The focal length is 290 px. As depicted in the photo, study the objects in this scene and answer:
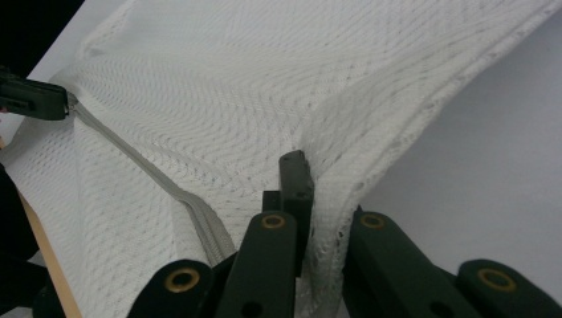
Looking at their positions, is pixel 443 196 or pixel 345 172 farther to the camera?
pixel 443 196

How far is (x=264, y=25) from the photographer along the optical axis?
0.209m

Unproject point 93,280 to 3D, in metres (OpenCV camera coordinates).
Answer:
(-0.111, 0.072, 0.169)

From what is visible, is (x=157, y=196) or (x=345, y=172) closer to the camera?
(x=345, y=172)

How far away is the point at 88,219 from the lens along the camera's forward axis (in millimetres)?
193

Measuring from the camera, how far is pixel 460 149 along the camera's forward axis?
4.67 inches

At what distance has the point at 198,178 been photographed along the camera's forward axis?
0.553 feet

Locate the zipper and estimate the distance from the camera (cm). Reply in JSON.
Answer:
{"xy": [134, 159], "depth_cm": 20.4}

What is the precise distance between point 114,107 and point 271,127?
0.166 meters

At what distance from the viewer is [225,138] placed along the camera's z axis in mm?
174

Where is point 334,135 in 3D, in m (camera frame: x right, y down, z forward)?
(0.018, -0.008, 0.097)

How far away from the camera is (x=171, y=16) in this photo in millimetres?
280

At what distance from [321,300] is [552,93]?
4.70 inches

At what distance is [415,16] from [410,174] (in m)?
0.087

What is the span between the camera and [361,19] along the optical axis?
0.560 feet

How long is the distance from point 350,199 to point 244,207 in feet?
0.237

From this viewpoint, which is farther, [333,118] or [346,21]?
[346,21]

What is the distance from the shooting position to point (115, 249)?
6.84 inches
